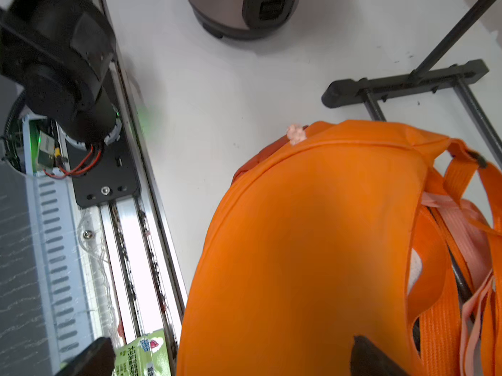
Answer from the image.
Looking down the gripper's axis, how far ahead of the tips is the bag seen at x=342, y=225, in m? 0.107 meters.
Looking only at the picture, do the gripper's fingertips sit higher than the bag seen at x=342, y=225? No.
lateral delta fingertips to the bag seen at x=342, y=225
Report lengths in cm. 8.8 centimeters right.
